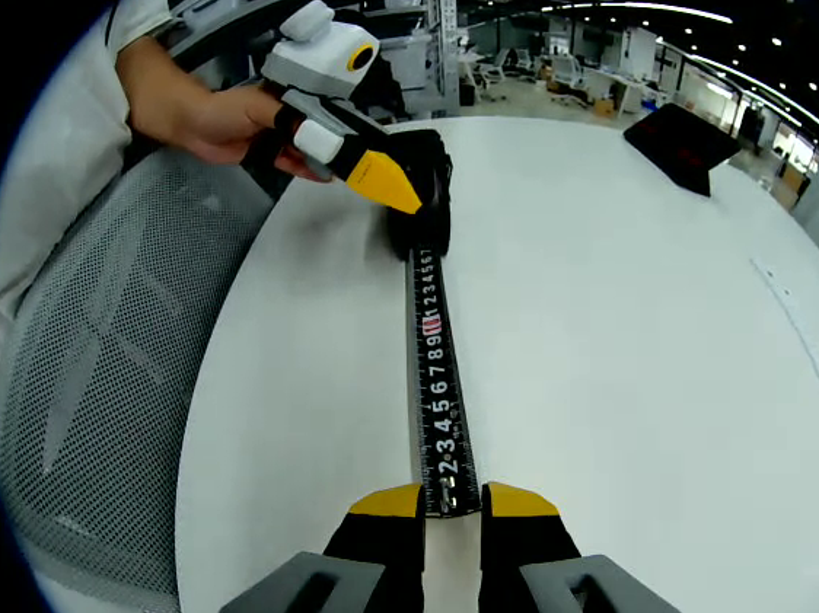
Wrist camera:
Input: How far off is the tape measure from whoever took this picture? Answer in a sentence.
Output: The scene depth at the tape measure is 0.122 m.
Input: What would you say the width of the tape measure is? Answer in a sentence.
Output: The width across the tape measure works out to 0.022 m.
